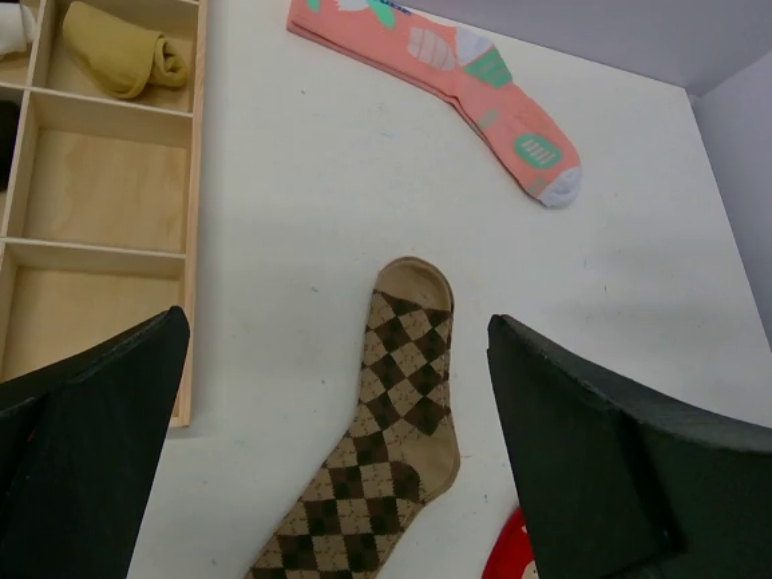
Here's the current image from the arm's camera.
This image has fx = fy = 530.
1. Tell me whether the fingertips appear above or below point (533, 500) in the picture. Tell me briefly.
The fingertips appear above point (533, 500) in the picture.
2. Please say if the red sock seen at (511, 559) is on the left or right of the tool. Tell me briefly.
Going by the photo, right.
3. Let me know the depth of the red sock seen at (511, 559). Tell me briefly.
Maybe 42.0 cm.
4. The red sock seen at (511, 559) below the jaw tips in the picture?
Yes.
